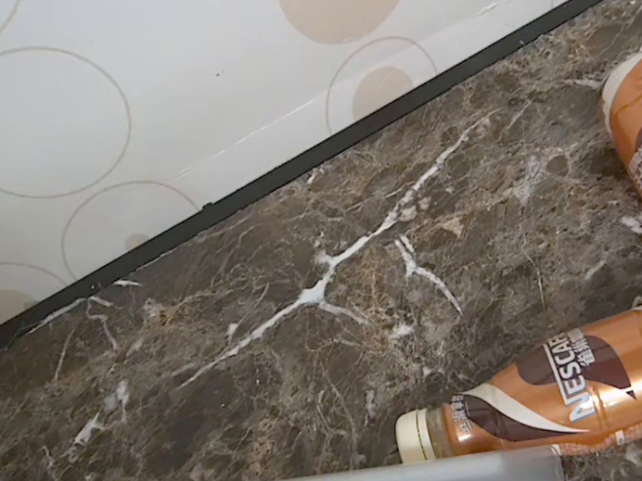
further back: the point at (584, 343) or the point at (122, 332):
The point at (122, 332)
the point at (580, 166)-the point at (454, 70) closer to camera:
The point at (580, 166)
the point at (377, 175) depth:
0.459 m
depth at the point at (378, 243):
0.426 m
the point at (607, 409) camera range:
0.275 m
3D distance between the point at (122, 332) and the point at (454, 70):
0.323 m
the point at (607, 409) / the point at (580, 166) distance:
0.190 m
